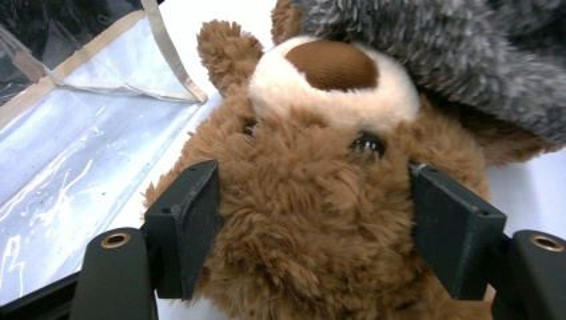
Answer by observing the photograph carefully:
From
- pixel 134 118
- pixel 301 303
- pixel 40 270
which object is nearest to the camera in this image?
pixel 301 303

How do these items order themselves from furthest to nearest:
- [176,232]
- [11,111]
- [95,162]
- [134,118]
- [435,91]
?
[11,111] → [134,118] → [95,162] → [435,91] → [176,232]

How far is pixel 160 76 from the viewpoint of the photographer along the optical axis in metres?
0.323

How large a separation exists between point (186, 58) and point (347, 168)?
1.062 feet

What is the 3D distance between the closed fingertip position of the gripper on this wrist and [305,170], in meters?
0.031

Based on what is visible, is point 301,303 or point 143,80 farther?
point 143,80

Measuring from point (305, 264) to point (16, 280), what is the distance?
0.723 feet

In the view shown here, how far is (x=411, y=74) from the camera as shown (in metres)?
0.108

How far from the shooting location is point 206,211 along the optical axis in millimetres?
76

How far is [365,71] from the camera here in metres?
0.102

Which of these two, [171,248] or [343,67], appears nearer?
[171,248]

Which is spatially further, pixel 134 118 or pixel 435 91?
pixel 134 118

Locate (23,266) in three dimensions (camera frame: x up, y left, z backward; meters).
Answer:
(-0.073, 0.178, -0.197)

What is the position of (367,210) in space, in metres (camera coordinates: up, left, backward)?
(-0.014, -0.024, -0.082)

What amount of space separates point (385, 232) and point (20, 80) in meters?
0.399

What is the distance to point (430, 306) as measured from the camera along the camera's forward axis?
88 mm

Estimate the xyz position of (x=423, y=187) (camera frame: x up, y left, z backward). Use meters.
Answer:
(-0.007, -0.039, -0.079)

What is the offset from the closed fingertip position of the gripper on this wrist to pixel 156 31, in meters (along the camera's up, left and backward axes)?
(0.102, 0.102, -0.097)

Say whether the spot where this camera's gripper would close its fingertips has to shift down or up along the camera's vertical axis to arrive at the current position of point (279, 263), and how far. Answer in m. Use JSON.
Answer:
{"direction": "down", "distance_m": 0.021}

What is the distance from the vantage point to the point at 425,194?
0.078 metres

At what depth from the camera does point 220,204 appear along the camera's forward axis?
8.6cm

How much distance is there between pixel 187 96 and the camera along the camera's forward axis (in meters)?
0.288

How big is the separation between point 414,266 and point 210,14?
1.450ft

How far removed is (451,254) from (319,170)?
0.124 feet

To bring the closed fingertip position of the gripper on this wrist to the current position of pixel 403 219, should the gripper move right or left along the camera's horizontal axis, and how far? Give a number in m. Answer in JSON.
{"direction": "right", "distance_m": 0.025}

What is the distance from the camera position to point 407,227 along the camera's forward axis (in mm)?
82

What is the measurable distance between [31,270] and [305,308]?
0.212 metres
